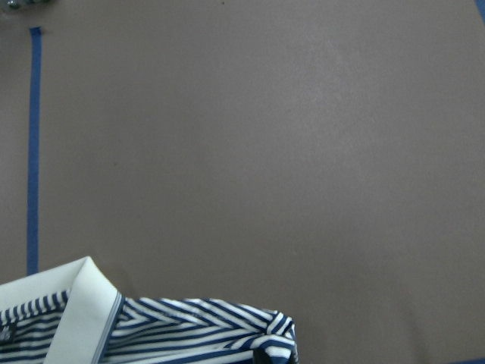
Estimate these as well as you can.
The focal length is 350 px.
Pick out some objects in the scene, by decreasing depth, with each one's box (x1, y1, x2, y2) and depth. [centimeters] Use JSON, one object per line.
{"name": "blue tape strip", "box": [27, 27, 42, 275], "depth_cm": 29.6}
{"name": "striped shirt", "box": [0, 257, 298, 364], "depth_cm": 25.4}

